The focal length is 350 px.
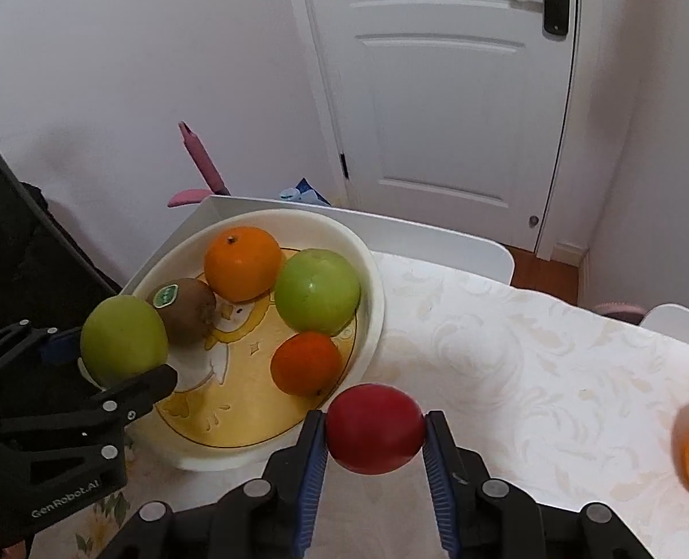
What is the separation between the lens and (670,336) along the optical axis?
0.164 metres

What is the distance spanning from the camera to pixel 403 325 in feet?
0.730

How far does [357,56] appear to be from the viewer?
94.4 centimetres

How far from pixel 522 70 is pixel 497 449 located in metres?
0.977

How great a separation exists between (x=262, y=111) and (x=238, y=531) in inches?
41.97

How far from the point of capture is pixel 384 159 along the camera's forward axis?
1.220 meters

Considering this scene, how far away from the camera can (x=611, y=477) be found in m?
0.129

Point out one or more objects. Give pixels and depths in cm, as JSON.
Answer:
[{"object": "white door", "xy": [446, 86], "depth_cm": 90.2}, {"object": "red fruit", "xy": [375, 428], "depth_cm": 9.8}]

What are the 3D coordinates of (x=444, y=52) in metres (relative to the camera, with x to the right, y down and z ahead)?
(0.261, -0.661, 0.821)

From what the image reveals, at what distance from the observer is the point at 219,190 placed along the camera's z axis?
1.533 feet

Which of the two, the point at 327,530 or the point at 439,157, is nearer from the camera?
the point at 327,530

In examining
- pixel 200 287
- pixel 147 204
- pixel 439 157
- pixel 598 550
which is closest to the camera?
pixel 598 550

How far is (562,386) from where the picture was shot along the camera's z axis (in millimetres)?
172

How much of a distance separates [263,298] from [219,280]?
37 mm

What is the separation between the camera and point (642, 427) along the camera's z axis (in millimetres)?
140

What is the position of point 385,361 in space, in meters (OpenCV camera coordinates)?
(0.025, 0.050, 0.208)

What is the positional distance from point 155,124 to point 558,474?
876mm

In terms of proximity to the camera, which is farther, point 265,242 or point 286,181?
point 286,181
